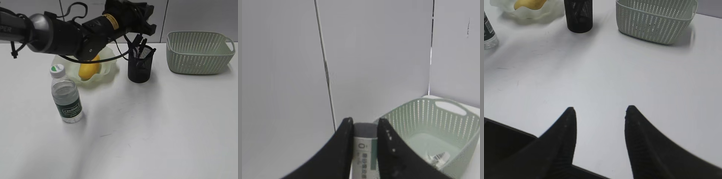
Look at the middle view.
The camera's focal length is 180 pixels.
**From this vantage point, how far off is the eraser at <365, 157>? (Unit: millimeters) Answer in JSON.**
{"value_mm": 102}

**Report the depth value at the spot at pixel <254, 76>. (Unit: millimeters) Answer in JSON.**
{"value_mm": 264}

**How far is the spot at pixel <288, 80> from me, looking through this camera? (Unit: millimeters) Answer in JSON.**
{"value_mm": 299}

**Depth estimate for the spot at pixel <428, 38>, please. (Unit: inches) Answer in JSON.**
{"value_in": 22.2}

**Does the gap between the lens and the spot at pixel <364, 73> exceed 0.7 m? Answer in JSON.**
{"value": false}

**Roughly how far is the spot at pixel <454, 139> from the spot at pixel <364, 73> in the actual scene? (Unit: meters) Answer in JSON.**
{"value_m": 0.241}

